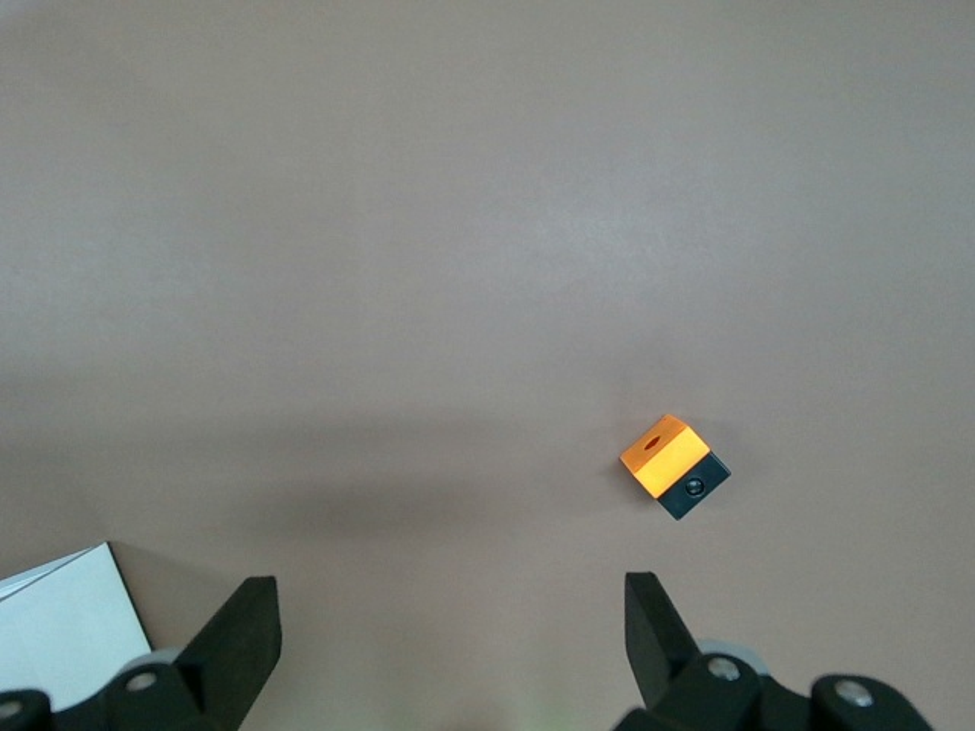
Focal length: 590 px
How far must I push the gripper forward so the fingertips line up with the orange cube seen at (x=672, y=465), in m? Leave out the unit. 0.393
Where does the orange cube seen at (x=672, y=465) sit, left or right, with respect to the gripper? right
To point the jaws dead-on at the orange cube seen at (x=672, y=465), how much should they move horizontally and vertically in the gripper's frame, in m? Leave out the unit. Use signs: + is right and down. [0.188, 0.080]
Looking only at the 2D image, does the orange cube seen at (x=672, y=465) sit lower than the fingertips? no
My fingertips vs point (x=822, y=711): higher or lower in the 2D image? higher
